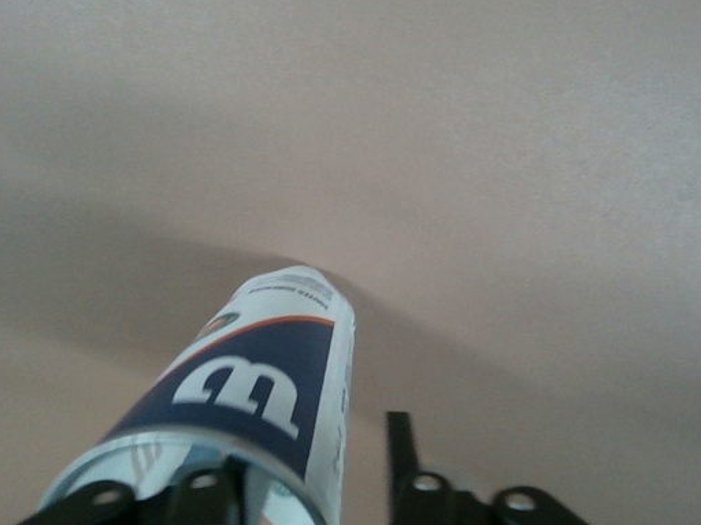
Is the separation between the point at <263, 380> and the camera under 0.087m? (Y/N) N
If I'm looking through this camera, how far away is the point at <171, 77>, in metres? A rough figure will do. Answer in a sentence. The depth is 0.30m.
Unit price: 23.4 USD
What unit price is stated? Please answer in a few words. 23.4 USD
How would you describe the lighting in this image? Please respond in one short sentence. The lighting is dim and soft, with broad, diffuse shadows across the background.
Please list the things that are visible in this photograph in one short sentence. A cylindrical container with a white and dark blue label, black gripper fingers and a plain beige surface are visible.
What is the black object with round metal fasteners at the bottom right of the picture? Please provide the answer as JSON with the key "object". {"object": "gripper finger"}
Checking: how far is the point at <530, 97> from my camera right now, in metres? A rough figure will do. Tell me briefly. Estimated at 0.29m.
